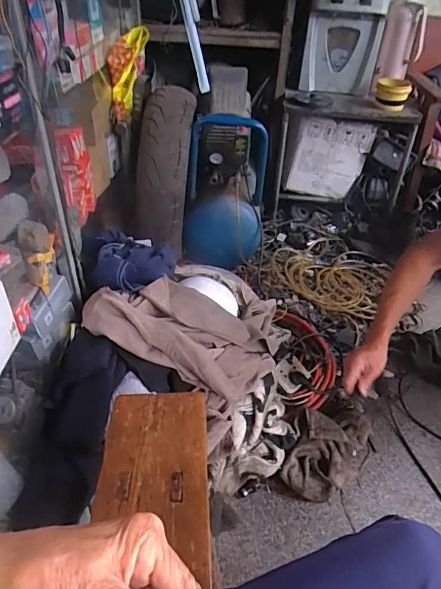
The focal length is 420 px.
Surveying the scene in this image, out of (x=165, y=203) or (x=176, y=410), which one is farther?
(x=165, y=203)

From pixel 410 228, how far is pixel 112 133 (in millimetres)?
1357

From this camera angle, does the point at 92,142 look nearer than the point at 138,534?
No

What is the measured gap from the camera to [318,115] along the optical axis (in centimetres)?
177.1

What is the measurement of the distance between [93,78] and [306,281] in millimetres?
934

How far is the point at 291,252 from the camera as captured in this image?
1.654 metres

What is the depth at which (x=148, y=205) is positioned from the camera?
51.73 inches

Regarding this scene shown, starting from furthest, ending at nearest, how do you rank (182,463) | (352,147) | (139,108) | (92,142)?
1. (352,147)
2. (139,108)
3. (92,142)
4. (182,463)

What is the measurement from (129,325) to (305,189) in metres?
1.209

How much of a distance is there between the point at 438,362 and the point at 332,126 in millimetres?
1041

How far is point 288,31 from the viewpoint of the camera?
1.805m

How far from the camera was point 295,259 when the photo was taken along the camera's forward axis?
1619 millimetres

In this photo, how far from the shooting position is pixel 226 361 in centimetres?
89.6

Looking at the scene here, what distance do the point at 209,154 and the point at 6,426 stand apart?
1053 millimetres

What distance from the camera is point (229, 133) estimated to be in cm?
142.2

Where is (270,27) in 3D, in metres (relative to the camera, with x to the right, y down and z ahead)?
(0.224, -1.179, 1.911)

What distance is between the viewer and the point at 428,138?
180.0 centimetres

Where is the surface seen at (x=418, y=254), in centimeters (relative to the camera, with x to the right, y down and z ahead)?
(46.0, -9.2, 98.1)

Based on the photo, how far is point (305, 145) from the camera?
177.0cm

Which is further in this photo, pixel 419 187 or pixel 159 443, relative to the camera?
pixel 419 187

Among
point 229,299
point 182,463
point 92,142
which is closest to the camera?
point 182,463

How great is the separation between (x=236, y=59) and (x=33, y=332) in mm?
1662

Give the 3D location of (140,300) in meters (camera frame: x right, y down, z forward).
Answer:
(-0.177, 0.014, 0.950)
